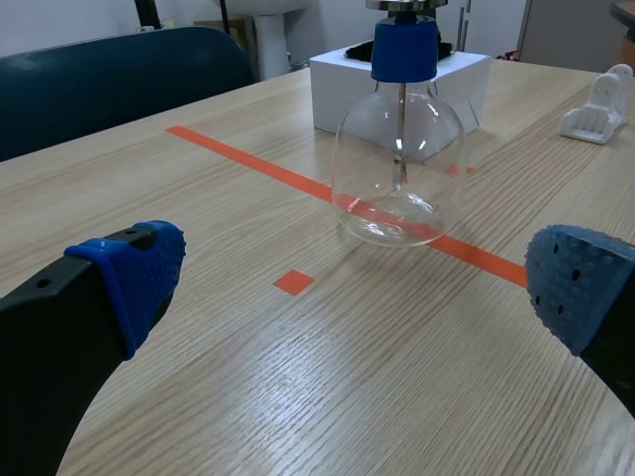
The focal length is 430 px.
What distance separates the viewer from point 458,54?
45.6cm

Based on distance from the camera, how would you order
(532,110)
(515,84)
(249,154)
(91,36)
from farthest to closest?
(91,36) → (515,84) → (532,110) → (249,154)

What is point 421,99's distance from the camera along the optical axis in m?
0.261

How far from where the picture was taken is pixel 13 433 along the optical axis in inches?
2.43

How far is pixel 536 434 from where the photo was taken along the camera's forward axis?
19.3 centimetres

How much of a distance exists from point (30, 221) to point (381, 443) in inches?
13.53

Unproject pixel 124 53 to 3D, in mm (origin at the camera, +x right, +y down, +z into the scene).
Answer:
(-292, -279, 645)

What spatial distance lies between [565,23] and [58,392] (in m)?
2.726

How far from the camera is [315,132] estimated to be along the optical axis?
0.504 metres

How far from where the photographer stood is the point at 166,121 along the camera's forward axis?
0.556 meters

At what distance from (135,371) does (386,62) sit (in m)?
0.227

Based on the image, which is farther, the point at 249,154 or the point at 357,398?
the point at 249,154

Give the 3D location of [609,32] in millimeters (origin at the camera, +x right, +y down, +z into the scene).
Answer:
(1436, -1015, 2117)

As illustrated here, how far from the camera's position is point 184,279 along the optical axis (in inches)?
11.51

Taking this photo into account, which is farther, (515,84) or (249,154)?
(515,84)

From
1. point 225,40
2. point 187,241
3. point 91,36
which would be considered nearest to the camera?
point 187,241

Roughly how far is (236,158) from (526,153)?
0.980 ft

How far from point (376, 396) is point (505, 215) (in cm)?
20.1

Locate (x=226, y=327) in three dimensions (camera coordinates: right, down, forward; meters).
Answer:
(-0.055, 0.054, 0.255)

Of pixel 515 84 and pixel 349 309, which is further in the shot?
pixel 515 84

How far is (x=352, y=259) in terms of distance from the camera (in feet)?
0.999

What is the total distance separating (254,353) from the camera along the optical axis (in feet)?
0.780

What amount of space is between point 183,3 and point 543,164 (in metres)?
1.654
